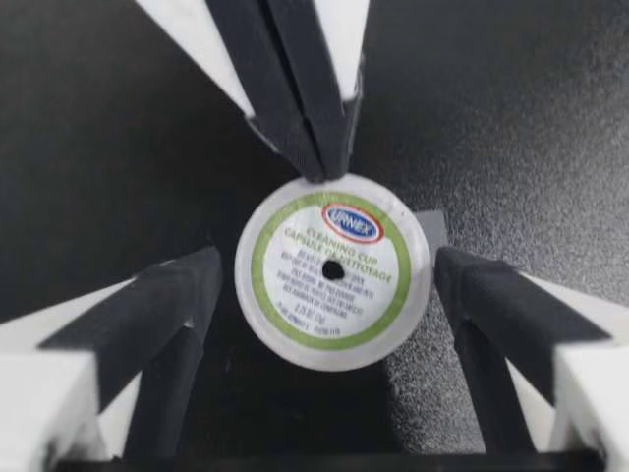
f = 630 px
Compare the depth of point (379,246) and point (391,25); which is closer to the camera? Tell me briefly. -> Point (379,246) is the nearer one.
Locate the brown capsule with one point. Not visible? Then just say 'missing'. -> missing
Find the depth of point (213,422). Measure in millimetres. No need to be exact. Tell me briefly. -> The camera is 184 mm from point (213,422).
